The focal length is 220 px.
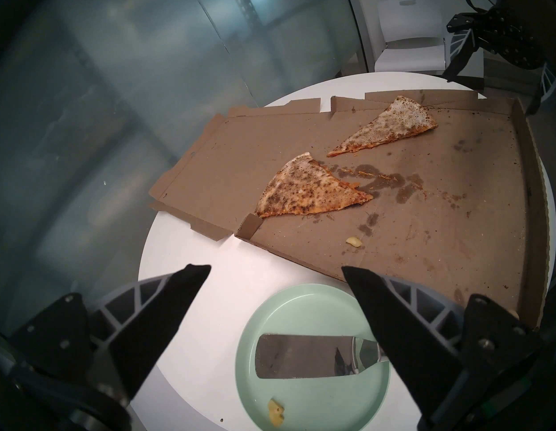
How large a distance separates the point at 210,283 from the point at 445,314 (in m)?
0.379

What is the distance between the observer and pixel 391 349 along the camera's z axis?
0.069 m

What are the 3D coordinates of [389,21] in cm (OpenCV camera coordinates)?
(80.7, -139.8, 126.2)

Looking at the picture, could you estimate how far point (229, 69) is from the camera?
2.731 ft

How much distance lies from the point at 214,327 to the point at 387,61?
174.8cm

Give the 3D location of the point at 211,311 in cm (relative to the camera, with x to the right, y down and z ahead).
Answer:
(-11.0, 16.1, 34.6)

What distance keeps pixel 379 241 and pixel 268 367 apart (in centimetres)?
22.3

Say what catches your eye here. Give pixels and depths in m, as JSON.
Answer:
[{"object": "mint-green plate", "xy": [315, 402], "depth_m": 0.212}, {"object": "pizza slice", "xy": [389, 126], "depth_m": 0.407}]

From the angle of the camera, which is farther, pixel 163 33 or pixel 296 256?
pixel 163 33

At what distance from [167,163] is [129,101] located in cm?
24.8

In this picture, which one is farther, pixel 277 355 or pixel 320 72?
pixel 320 72

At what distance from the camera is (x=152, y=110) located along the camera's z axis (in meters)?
0.680

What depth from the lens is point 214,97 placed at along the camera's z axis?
827 millimetres

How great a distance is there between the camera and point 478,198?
0.869 ft

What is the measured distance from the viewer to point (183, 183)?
0.661 meters

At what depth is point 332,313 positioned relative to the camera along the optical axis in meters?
0.264

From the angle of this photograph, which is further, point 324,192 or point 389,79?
point 389,79

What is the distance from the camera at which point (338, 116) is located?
0.529m
